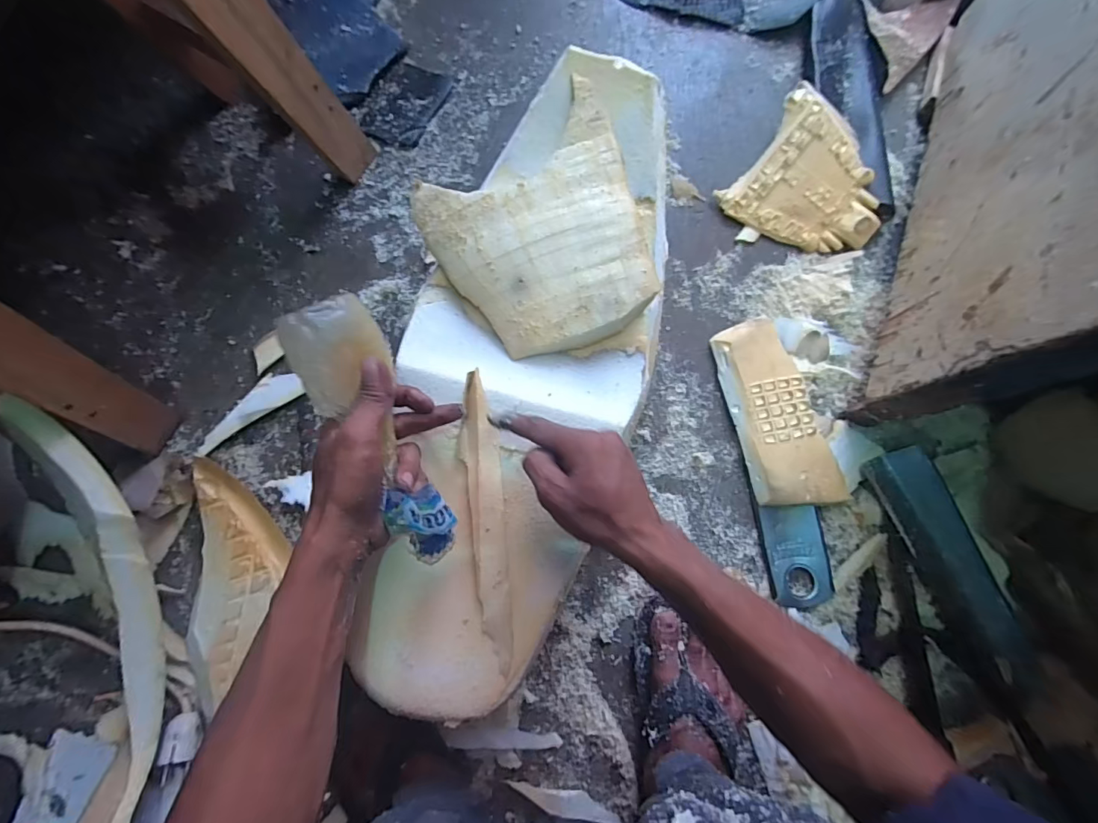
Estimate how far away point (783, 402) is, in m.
0.570
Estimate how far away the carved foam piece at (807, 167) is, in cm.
63.2
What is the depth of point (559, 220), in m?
0.442
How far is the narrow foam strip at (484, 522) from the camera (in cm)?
42.2
